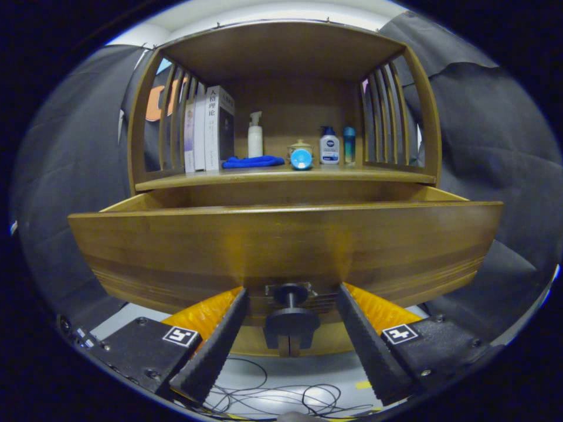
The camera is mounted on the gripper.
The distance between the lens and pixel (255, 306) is 14.3cm.
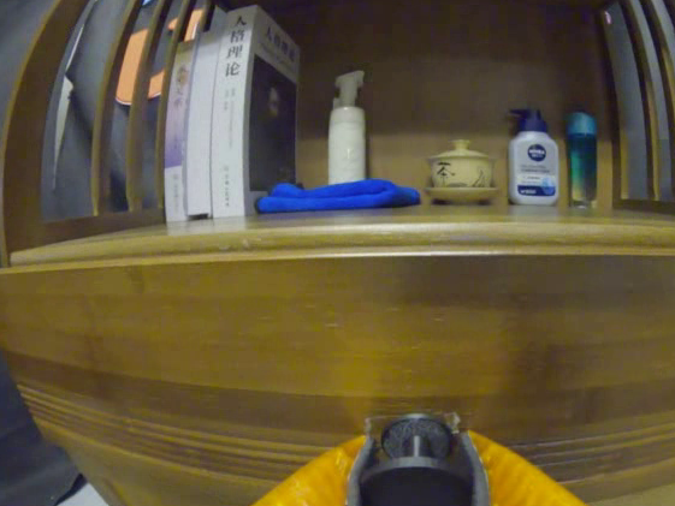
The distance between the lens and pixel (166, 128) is 38.8cm.
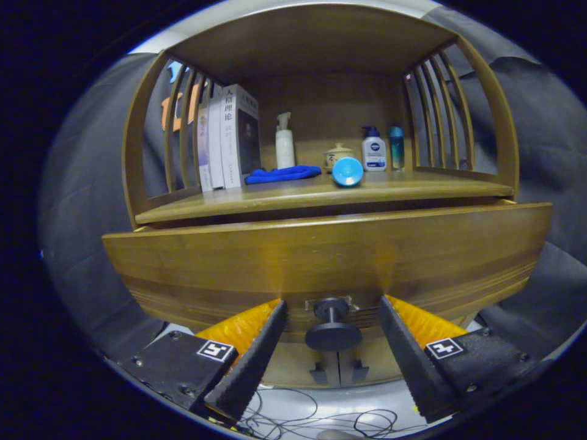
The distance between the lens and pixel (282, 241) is 12.1cm.
